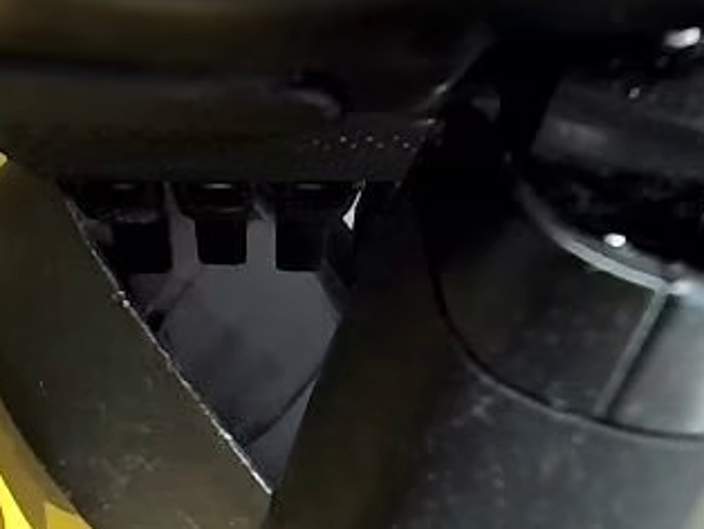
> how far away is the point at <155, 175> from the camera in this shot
The depth is 90 millimeters.
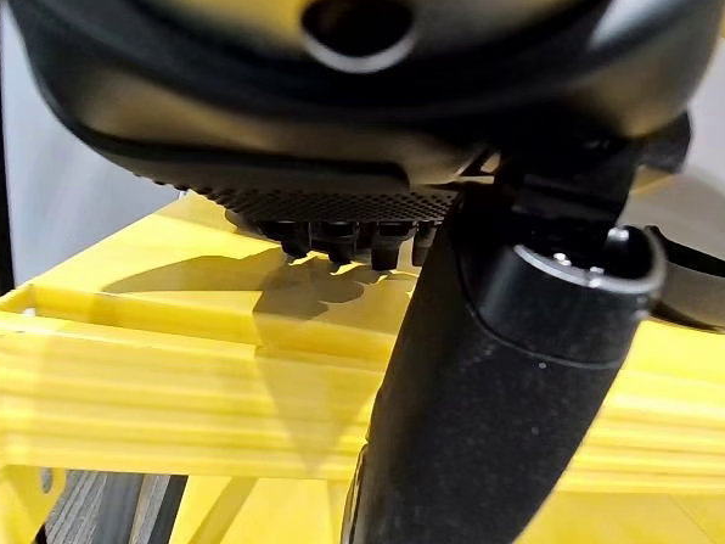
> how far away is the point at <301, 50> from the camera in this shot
The depth is 51 millimeters.
